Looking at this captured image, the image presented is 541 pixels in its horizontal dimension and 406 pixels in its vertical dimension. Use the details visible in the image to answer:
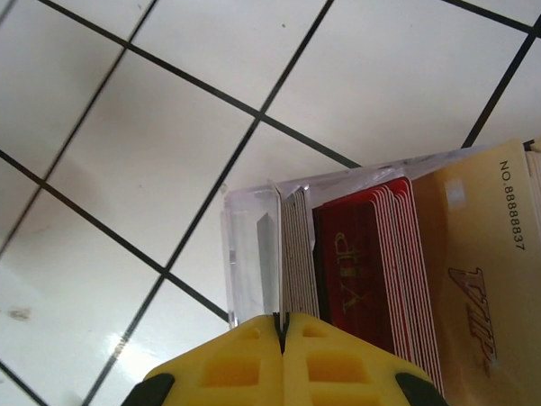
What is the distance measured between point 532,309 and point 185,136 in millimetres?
174

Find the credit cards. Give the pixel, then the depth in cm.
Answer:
(365, 265), 11.5 cm

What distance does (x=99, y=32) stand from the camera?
22.5 centimetres

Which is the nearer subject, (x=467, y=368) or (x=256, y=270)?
(x=467, y=368)

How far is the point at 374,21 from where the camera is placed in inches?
7.40

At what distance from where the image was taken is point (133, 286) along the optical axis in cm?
19.7

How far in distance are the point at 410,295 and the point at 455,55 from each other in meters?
0.134

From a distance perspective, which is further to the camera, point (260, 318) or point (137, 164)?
point (137, 164)

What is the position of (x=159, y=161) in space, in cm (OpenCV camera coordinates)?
(-6.3, -2.4, 20.4)

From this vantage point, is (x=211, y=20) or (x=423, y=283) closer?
(x=423, y=283)

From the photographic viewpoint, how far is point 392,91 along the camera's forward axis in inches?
7.13

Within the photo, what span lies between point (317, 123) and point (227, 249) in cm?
8.2

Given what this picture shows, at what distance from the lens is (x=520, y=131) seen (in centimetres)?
16.5

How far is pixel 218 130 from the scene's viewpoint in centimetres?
19.9

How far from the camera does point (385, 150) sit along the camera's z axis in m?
0.178

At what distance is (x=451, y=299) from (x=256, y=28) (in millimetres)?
171

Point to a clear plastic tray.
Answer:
(249, 247)

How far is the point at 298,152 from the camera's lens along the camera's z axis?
0.614ft

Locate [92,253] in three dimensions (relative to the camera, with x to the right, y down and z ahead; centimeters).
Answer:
(-10.3, 2.9, 20.5)
